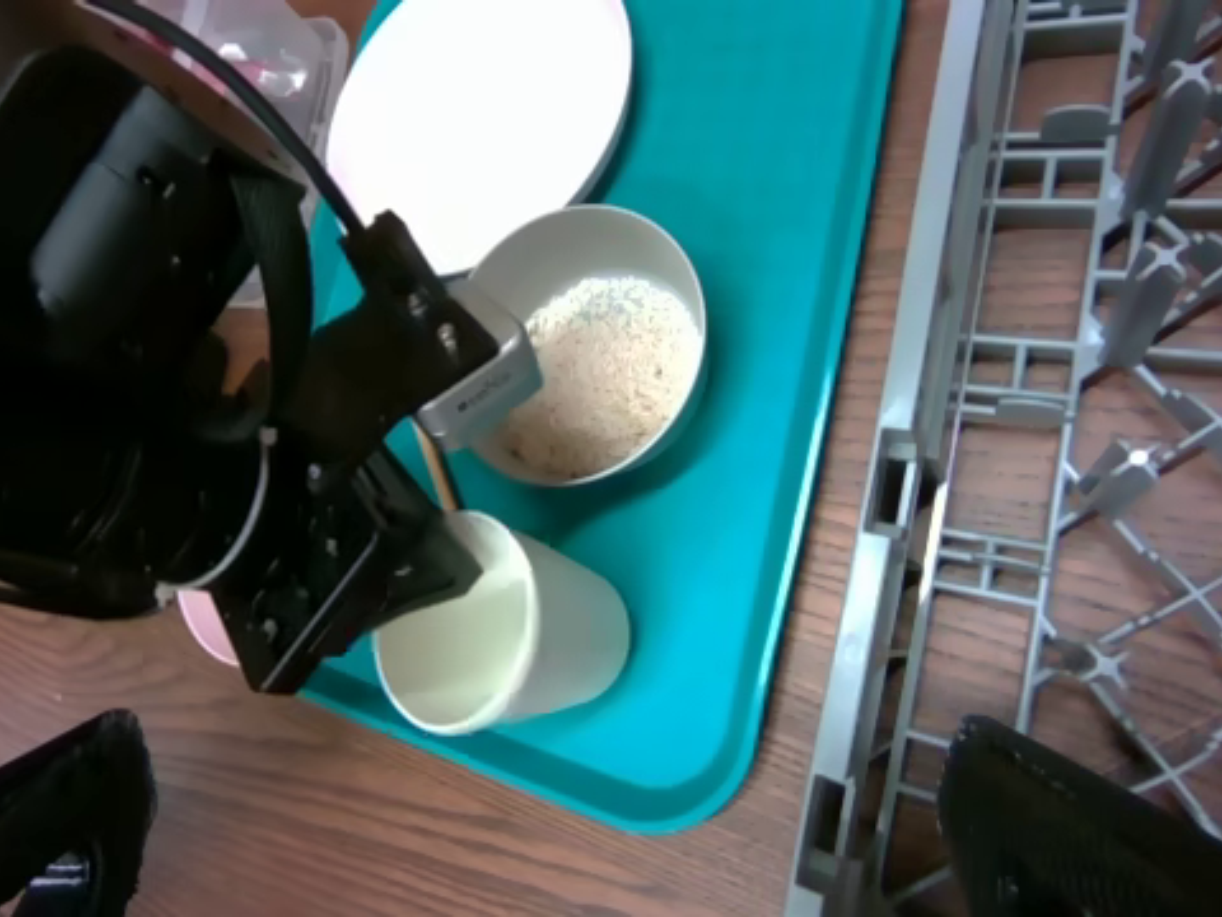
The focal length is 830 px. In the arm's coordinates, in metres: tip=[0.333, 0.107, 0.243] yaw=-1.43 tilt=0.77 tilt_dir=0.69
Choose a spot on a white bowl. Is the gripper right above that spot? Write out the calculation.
White bowl: pixel (589, 345)
Spot straight below the gripper: (836, 670)
Error right in the image ≈ -0.096 m
Error up in the image ≈ 0.140 m
Image right, in the arm's axes = (cos(yaw), sin(yaw)) = (cos(-1.43), sin(-1.43)) = (0.140, -0.990)
Image up, in the arm's axes = (-sin(yaw), cos(yaw)) = (0.990, 0.140)
Move = error right × image right + error up × image up = -0.096 × (0.140, -0.990) + 0.140 × (0.990, 0.140) = (0.125, 0.115) m
New position = tip + move = (0.333, 0.107) + (0.125, 0.115) = (0.458, 0.222) m
Length of the move = √(0.125² + 0.115²) = 0.170 m
Lined up (within 0.02 m)? 0.170 ≥ 0.02, so no
